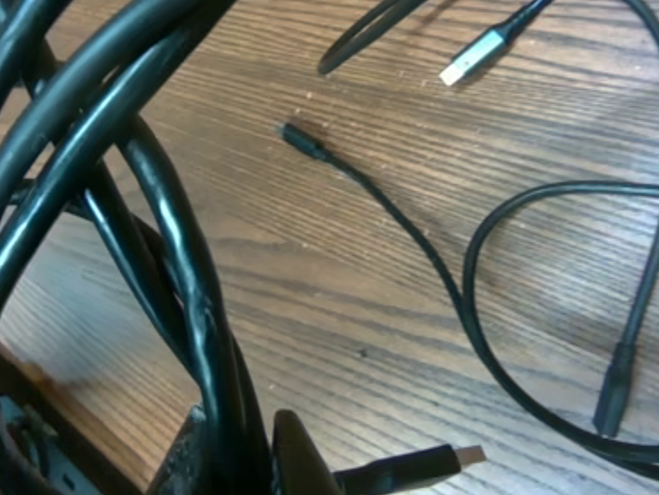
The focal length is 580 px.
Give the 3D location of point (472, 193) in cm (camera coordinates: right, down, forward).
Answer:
(6.2, -2.4, 26.2)

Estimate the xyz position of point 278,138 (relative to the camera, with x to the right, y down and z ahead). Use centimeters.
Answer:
(-2.9, -6.1, 31.9)

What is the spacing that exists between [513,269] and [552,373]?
0.146 feet

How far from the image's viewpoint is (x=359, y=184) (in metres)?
0.292

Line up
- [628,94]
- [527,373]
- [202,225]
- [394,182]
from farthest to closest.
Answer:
[202,225] > [394,182] > [527,373] > [628,94]

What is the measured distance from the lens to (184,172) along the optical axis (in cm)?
36.1

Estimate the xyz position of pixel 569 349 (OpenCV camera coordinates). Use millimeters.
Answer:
(95, 40, 242)

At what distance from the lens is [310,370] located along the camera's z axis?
1.020ft

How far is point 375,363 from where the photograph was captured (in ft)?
0.950

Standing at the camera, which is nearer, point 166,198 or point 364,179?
point 166,198

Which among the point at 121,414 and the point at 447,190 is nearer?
the point at 447,190

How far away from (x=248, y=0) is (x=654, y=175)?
0.230 m

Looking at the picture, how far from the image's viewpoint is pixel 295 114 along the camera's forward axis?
1.026ft

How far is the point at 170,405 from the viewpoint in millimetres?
371

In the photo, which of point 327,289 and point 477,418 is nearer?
point 477,418

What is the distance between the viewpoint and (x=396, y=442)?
284 mm

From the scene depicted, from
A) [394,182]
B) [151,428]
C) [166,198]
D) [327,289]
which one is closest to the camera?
[166,198]

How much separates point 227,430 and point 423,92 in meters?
0.225

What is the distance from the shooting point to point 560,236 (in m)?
0.243

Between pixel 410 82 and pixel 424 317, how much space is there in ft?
0.365

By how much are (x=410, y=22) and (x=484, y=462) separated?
204mm

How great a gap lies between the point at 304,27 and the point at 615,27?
0.150m

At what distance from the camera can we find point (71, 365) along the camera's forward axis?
0.432 meters
